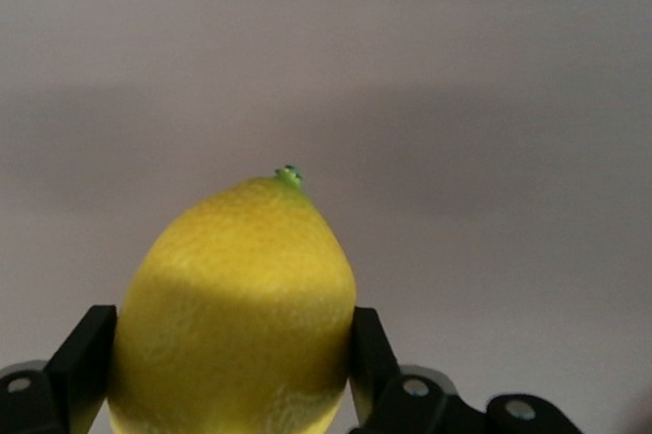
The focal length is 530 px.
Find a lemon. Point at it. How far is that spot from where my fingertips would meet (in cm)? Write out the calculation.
Where the fingertips would meet: pixel (232, 344), depth ~ 16.4 cm
Lemon: pixel (229, 371), depth ~ 12.1 cm
Forward = object depth - fingertip depth = 12.1 - 16.4 = -4.3 cm
Right of the fingertips ~ 0.2 cm
Down from the fingertips ~ -1.0 cm
Distance = sqrt(forward**2 + right**2 + down**2) = sqrt((-4.3)**2 + 0.2**2 + (-1.0)**2) = 4.4 cm
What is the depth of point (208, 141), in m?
0.32
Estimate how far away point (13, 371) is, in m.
0.11
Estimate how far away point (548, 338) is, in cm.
37.2
